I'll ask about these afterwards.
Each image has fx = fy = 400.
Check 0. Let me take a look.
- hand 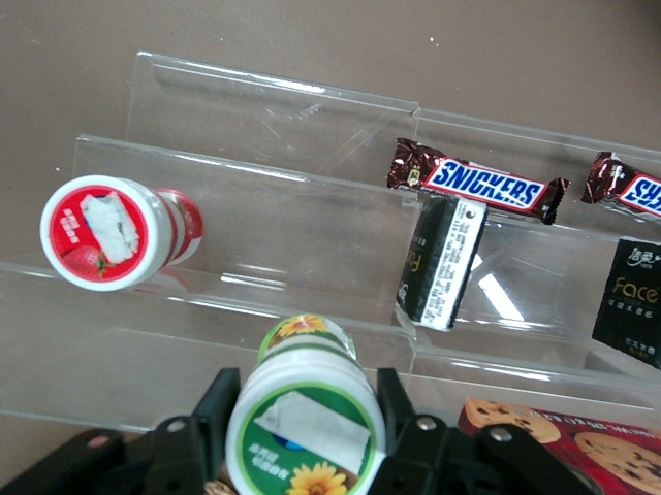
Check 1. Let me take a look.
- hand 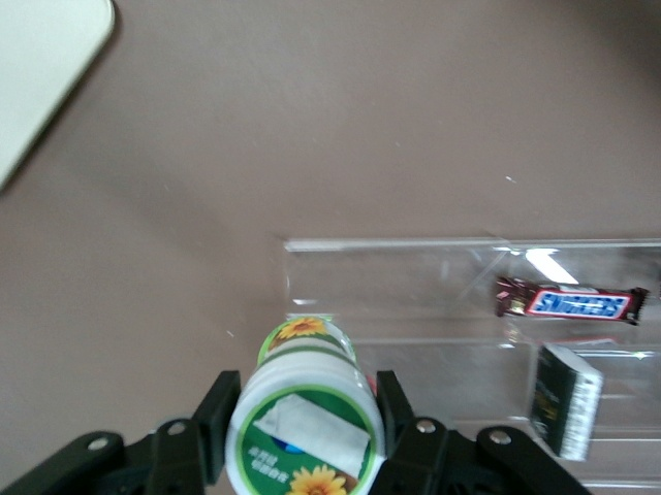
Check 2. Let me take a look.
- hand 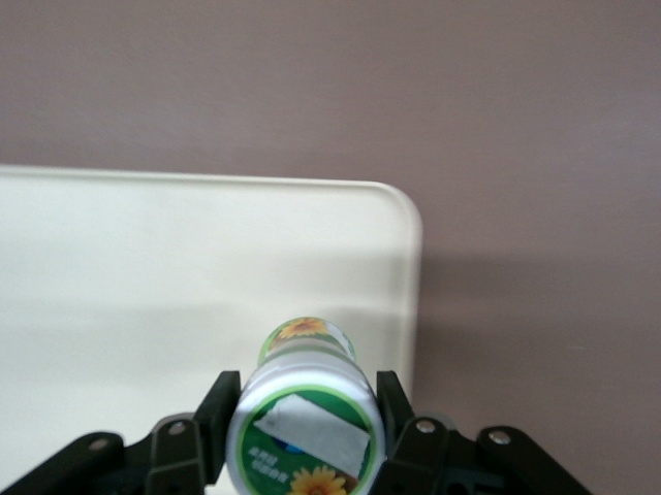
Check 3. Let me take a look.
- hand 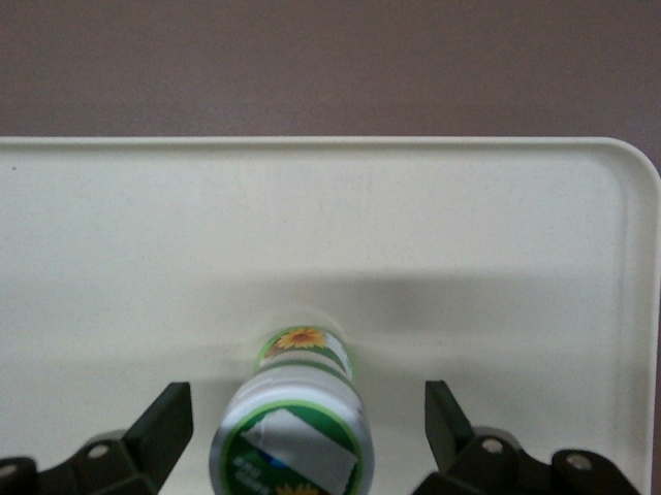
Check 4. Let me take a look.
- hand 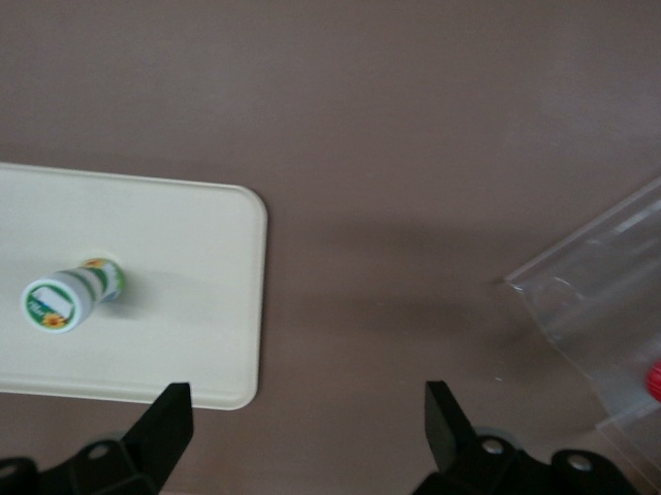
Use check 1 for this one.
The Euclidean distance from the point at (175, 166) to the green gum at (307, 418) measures 36.4 centimetres.
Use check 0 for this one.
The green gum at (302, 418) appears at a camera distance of 12.4 centimetres.
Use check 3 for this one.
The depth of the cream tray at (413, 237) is 21.1 centimetres.
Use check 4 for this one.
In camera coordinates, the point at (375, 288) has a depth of 45.3 centimetres.
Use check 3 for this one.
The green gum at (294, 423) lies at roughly 12.8 centimetres from the camera.
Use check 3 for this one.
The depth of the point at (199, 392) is 21.2 centimetres.
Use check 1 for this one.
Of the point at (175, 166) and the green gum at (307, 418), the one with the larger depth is the point at (175, 166).
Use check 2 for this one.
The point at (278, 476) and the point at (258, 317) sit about 17.2 centimetres from each other.
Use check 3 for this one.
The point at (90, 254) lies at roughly 20.6 centimetres from the camera.
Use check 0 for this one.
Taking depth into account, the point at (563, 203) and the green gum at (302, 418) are 33.9 centimetres apart.
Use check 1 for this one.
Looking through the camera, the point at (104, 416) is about 46.3 centimetres away.
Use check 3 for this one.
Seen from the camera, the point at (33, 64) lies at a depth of 20.1 centimetres.
